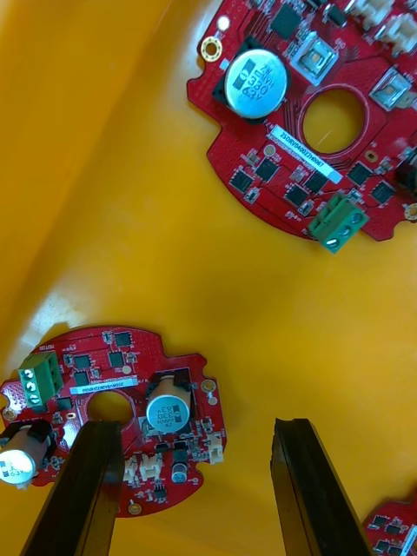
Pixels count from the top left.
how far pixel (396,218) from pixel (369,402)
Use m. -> 0.086 metres
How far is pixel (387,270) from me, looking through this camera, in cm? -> 13.0 centimetres
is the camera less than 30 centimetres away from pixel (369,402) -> yes
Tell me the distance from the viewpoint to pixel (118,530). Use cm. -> 16.5 centimetres
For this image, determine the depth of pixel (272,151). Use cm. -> 10.9 centimetres
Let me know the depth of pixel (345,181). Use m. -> 0.112 metres
